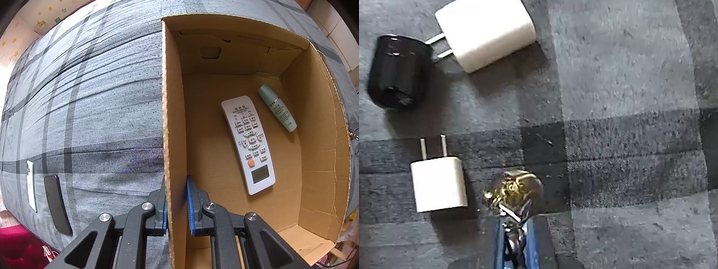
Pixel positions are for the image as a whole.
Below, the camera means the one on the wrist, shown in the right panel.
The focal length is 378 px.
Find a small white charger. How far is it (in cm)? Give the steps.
Location: (439, 184)
Opposite edges: (411, 178), (463, 170)
Apparent size = √((463 − 411)² + (178 − 170)²) = 53 px
Physical size ≈ 3.1 cm
Distance from the camera = focal length × physical size / apparent size = 378 × 3.1 / 53 = 22.1 cm
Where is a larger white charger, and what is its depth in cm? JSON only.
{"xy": [488, 24], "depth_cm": 22.0}
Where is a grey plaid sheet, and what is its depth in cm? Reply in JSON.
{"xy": [644, 0], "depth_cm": 23.4}
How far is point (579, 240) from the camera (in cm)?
21.9
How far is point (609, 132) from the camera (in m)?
0.225
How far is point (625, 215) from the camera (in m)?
0.218
